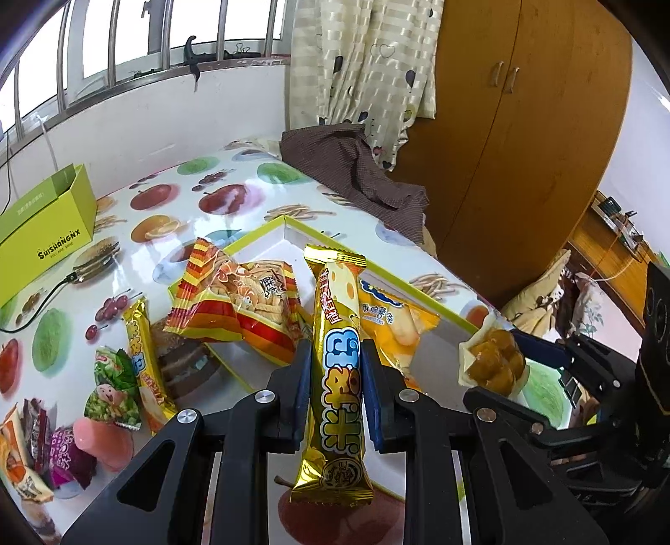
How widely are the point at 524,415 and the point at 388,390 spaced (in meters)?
0.083

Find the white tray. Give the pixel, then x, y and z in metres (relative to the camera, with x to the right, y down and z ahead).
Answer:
(293, 229), at (-0.044, -0.058, 0.280)

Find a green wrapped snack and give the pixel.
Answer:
[113,386]

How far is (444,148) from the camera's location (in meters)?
0.778

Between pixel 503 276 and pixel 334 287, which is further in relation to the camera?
pixel 503 276

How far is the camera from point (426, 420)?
6.6cm

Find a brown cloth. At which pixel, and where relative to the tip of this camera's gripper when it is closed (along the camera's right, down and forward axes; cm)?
[356, 172], offset (6.7, -34.5, 55.5)

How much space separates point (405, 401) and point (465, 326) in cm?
16.2

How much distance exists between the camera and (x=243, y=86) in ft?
1.662

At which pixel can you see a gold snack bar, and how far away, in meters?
(335,361), 0.105 meters

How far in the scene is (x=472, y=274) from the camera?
92.6cm

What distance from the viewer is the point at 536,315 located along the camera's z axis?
2.069 feet

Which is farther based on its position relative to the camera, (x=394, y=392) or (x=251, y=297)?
(x=251, y=297)

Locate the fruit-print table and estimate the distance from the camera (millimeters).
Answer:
(189, 201), 342 millimeters

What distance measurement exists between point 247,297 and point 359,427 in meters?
0.110

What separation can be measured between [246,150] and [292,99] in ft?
0.900

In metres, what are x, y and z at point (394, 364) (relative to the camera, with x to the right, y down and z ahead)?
(0.038, 0.052, 0.153)

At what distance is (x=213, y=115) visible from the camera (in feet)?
1.679

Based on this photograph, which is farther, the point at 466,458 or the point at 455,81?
the point at 455,81

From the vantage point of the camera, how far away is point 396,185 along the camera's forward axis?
696 mm

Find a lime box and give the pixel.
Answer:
(46, 227)

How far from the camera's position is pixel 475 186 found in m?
0.762

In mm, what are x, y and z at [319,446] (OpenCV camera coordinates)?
(-5, 66, 88)
